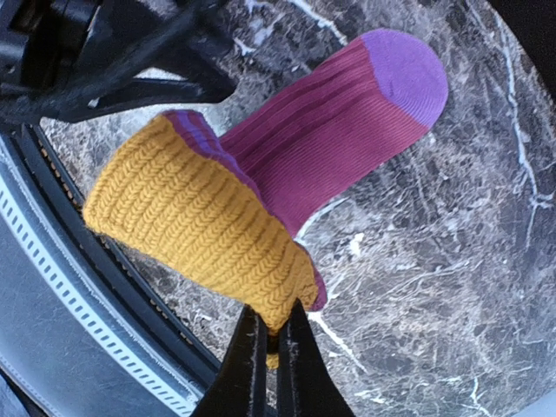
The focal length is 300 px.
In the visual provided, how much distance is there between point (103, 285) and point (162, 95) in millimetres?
213

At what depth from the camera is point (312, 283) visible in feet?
0.27

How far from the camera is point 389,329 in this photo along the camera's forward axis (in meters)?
0.24

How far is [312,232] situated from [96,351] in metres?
0.29

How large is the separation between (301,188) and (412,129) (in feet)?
0.27

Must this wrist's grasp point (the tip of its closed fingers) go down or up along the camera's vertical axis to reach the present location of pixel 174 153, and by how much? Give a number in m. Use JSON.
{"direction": "up", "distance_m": 0.044}

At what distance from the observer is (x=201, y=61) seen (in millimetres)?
108

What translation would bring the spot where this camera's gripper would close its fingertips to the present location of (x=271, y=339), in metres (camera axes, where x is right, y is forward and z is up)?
(-0.001, -0.006, -0.005)

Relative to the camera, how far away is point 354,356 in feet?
0.83

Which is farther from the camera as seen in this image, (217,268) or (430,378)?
(430,378)

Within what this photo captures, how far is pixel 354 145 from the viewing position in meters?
0.18

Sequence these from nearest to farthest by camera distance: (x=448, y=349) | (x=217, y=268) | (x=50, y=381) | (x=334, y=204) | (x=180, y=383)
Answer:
1. (x=217, y=268)
2. (x=334, y=204)
3. (x=448, y=349)
4. (x=180, y=383)
5. (x=50, y=381)

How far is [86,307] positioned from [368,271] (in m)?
0.28

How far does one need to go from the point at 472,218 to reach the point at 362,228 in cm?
9.3

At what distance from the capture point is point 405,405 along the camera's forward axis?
277 mm

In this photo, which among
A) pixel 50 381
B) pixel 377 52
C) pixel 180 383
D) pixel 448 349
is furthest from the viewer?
pixel 50 381

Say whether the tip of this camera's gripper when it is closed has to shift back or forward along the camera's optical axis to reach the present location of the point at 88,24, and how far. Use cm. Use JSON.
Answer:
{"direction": "back", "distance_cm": 1.7}

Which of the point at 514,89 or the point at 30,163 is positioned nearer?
the point at 514,89

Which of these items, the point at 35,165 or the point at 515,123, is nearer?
the point at 515,123

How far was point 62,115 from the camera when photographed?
0.336 feet

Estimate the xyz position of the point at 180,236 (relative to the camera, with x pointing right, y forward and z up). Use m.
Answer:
(-0.021, 0.069, -0.007)

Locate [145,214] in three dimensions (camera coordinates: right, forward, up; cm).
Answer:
(-3.0, 6.7, -0.1)

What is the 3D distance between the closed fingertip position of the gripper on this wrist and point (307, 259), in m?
0.02

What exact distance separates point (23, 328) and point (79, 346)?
12.0cm

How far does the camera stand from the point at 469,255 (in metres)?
0.21

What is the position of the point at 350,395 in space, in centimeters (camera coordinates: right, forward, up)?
(8.9, 27.3, -20.3)

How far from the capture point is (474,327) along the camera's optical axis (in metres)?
0.23
